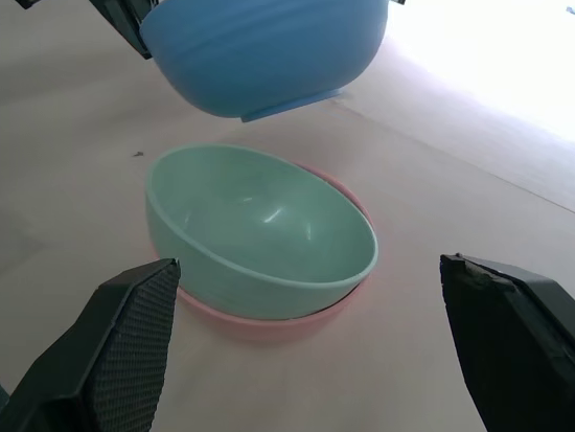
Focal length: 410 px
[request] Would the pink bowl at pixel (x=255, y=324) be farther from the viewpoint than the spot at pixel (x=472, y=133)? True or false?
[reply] False
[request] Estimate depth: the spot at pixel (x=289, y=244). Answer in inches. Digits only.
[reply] 10.9
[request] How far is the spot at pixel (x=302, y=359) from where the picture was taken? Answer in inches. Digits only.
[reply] 8.9
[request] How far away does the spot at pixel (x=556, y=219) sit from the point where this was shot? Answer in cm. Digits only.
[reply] 35.9
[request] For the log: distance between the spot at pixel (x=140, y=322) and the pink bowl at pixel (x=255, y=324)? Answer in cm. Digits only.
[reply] 16.4
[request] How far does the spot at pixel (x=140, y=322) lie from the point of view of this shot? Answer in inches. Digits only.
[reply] 2.9
